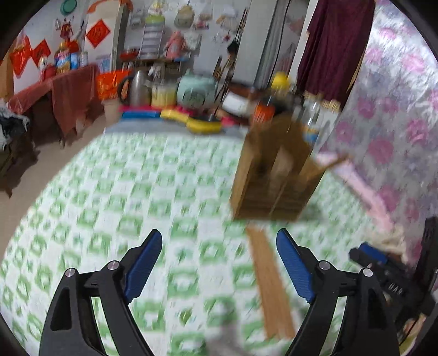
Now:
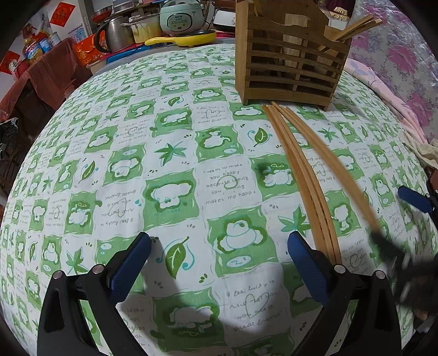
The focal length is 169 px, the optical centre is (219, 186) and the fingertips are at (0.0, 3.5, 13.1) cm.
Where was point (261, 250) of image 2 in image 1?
[230, 316]
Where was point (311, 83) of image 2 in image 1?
[285, 205]
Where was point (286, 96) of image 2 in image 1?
[264, 216]
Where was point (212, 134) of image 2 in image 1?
[210, 247]
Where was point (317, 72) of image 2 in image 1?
[291, 198]
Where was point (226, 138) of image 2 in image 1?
[218, 251]
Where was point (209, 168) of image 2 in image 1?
[206, 269]
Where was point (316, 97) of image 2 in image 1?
[287, 214]
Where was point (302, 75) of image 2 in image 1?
[279, 201]
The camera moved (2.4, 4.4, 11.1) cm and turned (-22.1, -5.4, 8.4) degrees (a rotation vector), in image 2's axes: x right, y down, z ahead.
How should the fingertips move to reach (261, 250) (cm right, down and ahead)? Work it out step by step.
Same point in image 1: (230, 316)
Lens distortion: too large to triangulate
Estimated depth: about 10.8 cm
Right of the camera: about 2.8 cm
Down from the camera: about 4.4 cm
Offset = (right, down, depth) - fingertips = (2.8, 4.4, 10.8) - (0.0, 3.5, 13.1) = (2.8, 0.9, -2.3) cm
Is that point where the fingertips would close? maybe
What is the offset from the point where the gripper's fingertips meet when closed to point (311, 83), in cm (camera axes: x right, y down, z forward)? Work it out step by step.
Same point in image 1: (285, 205)
Lens distortion: too large to triangulate
Estimated depth: about 16.8 cm
Right of the camera: about 12.2 cm
Down from the camera: about -13.7 cm
Offset = (right, down, depth) - fingertips = (12.2, -13.7, 16.8) - (0.0, 3.5, 13.1) = (12.2, -17.2, 3.7) cm
Is that point where the fingertips would close? no
